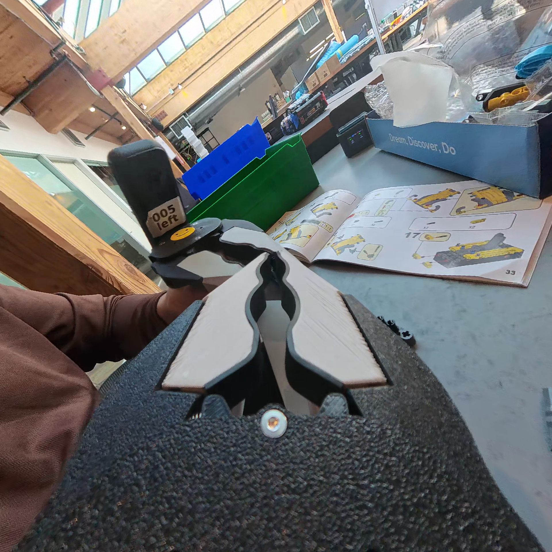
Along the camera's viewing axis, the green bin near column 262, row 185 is 42.8 cm out.
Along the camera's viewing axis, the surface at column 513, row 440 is 9.8 cm out.
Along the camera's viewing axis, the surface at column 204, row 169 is 69.1 cm out.
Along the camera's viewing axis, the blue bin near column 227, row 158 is 68.8 cm out.
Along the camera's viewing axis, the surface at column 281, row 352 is 20.8 cm out.
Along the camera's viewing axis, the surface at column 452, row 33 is 18.8 cm out.
